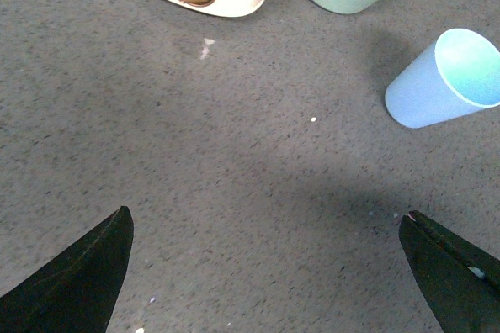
### What lateral correction lines the TCP up with the cup located at [442, 81]? A rough figure will do.
16 centimeters right

### What advance is still needed to bring the fingertips level with the cup located at [442, 81]? A rough figure will do.
19 centimeters

